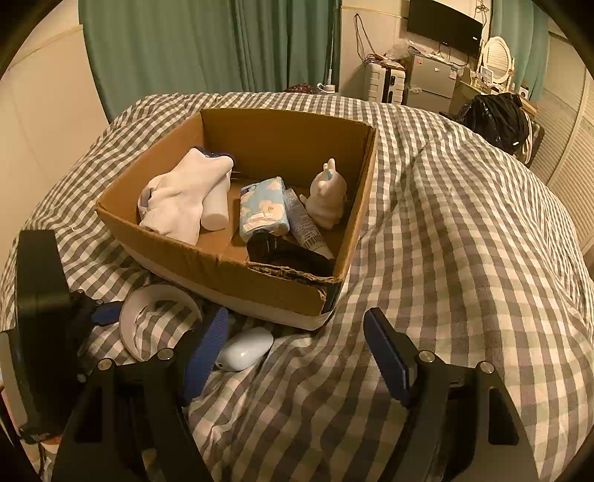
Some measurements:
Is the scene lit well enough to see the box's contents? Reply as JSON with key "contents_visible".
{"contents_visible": true}
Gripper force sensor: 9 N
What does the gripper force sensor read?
The gripper force sensor reads 9 N.
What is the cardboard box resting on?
The cardboard box is resting on a checkered cloth.
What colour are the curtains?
The curtains are green.
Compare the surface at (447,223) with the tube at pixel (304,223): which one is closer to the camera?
the surface at (447,223)
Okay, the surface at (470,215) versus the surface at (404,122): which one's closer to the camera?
the surface at (470,215)
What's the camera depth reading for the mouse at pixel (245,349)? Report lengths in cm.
around 15.9 centimeters
